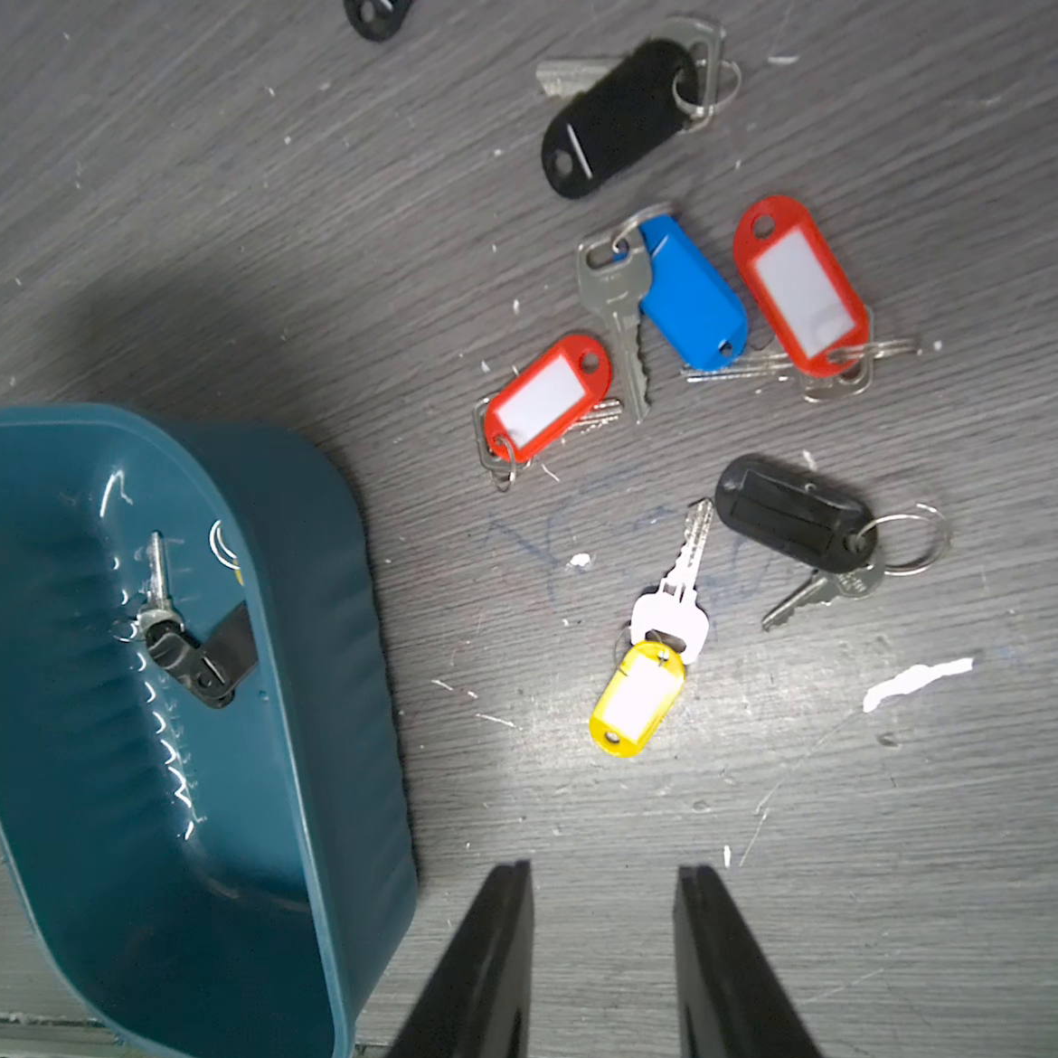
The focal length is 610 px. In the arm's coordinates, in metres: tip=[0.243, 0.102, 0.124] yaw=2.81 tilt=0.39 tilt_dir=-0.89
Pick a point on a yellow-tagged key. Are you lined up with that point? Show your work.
Yellow-tagged key: pixel (642, 691)
Where the gripper would land: (741, 618)
Offset right in the image ~ -0.032 m
Offset up in the image ~ -0.028 m
Image right, in the arm's axes = (cos(yaw), sin(yaw)) = (cos(2.81), sin(2.81)) = (-0.946, 0.326)
Image up, in the arm's axes = (-sin(yaw), cos(yaw)) = (-0.326, -0.946)
Move = offset right * image right + offset up * image up = -0.032 * (-0.946, 0.326) + (-0.028) * (-0.326, -0.946) = (0.039, 0.016) m
New position = tip + move = (0.243, 0.102) + (0.039, 0.016) = (0.282, 0.118) m
Distance to move = sqrt(0.039**2 + 0.016**2) = 0.042 m
Lined up (within 0.02 m)? 0.042 >= 0.02, so no
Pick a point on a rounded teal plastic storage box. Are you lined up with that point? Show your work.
Rounded teal plastic storage box: pixel (203, 834)
Where the gripper would land: (741, 618)
Offset right in the image ~ -0.252 m
Offset up in the image ~ -0.132 m
Image right, in the arm's axes = (cos(yaw), sin(yaw)) = (cos(2.81), sin(2.81)) = (-0.946, 0.326)
Image up, in the arm's axes = (-sin(yaw), cos(yaw)) = (-0.326, -0.946)
Move = offset right * image right + offset up * image up = -0.252 * (-0.946, 0.326) + (-0.132) * (-0.326, -0.946) = (0.281, 0.043) m
New position = tip + move = (0.243, 0.102) + (0.281, 0.043) = (0.524, 0.145) m
Distance to move = sqrt(0.281**2 + 0.043**2) = 0.284 m
Lined up (within 0.02 m)? 0.284 >= 0.02, so no
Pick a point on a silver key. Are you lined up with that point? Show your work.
Silver key: pixel (612, 284)
Where the gripper would land: (741, 618)
Offset right in the image ~ -0.043 m
Offset up in the image ~ 0.097 m
Image right, in the arm's axes = (cos(yaw), sin(yaw)) = (cos(2.81), sin(2.81)) = (-0.946, 0.326)
Image up, in the arm's axes = (-sin(yaw), cos(yaw)) = (-0.326, -0.946)
Move = offset right * image right + offset up * image up = -0.043 * (-0.946, 0.326) + 0.097 * (-0.326, -0.946) = (0.009, -0.106) m
New position = tip + move = (0.243, 0.102) + (0.009, -0.106) = (0.252, -0.004) m
Distance to move = sqrt(0.009**2 + (-0.106)**2) = 0.106 m
Lined up (within 0.02 m)? 0.106 >= 0.02, so no
